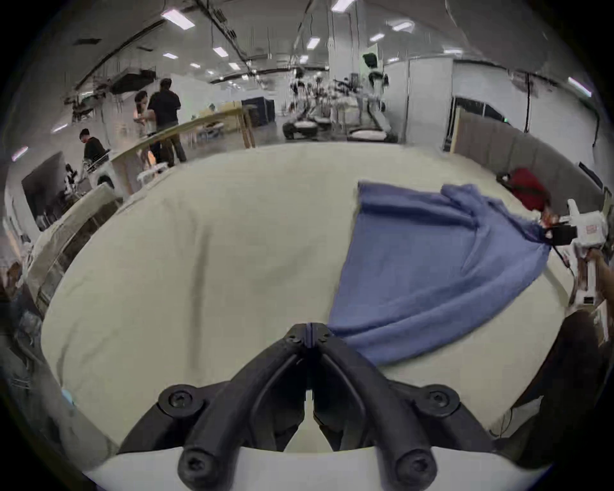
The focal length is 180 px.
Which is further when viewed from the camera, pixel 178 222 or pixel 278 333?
pixel 178 222

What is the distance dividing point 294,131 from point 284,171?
10.956ft

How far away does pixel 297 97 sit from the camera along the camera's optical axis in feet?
9.027

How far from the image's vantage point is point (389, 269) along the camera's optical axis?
0.215 m

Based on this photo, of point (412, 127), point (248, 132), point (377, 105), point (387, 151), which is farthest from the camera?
point (412, 127)

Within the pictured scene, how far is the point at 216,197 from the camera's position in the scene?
415 mm

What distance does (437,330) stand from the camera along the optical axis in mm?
146

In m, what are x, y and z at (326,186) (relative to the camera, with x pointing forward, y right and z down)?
(0.419, 0.047, -0.143)

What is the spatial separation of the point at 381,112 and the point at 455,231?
264.6cm

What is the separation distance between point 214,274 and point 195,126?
185.2 cm

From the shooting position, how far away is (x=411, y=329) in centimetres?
15.0

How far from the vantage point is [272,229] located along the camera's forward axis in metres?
0.293

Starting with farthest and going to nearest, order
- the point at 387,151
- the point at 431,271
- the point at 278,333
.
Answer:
the point at 387,151
the point at 431,271
the point at 278,333

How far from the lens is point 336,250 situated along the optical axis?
25.0cm

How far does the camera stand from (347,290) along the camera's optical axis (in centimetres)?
19.5

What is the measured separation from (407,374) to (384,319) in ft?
0.201

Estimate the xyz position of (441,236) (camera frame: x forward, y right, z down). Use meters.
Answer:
(0.259, 0.232, -0.018)

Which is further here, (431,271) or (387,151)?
(387,151)

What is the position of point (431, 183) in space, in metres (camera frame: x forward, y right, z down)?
(0.449, 0.379, -0.191)

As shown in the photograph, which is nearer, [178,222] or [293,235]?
[293,235]

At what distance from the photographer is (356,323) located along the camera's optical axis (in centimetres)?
16.0

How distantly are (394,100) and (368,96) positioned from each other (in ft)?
5.204

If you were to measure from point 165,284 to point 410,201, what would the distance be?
1.495 feet
